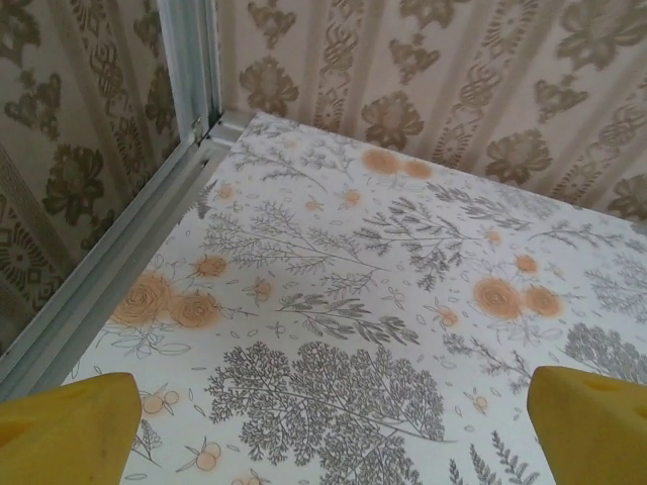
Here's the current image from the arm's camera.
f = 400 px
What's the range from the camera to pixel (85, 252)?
352 millimeters

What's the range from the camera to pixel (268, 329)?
283 millimeters

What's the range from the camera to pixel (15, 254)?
280 millimeters

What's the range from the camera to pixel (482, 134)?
414 millimeters

